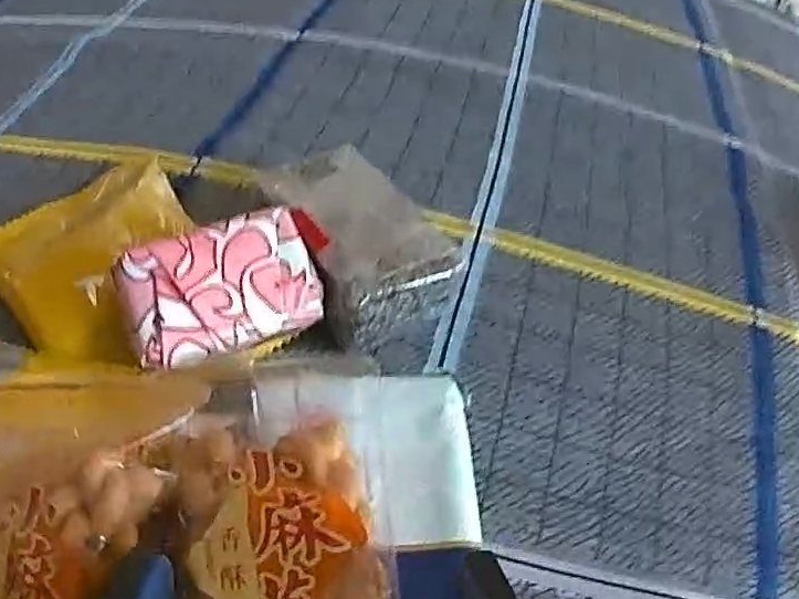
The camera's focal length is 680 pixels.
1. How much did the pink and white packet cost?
I can't tell the price of the packet from this photo.
2. Measure longest side of the pink patterned packet @ [223, 289]. In metres, please. A rough figure will do. Tell me briefly.
Roughly 0.05 m at its longest.
3. Tell me how far into the scene the blue plaid cloth @ [654, 239] sits, measured from the camera. In metres, please. A rough figure will do. Tell me briefly.
Approximately 0.22 m.
4. Please report the distance between the lens and the pink patterned packet @ [223, 289]. In metres, please. A rough figure will do. Tell me briefly.
Close to 0.16 m.
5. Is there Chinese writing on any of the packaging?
Yes, there are Chinese characters on the clear snack packaging at the bottom.
6. Width of the pink patterned packet @ [223, 289] please. In metres, please. A rough figure will do. Tell me briefly.
Approximately 0.03 m.
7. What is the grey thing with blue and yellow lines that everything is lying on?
It is a piece of checked cloth.
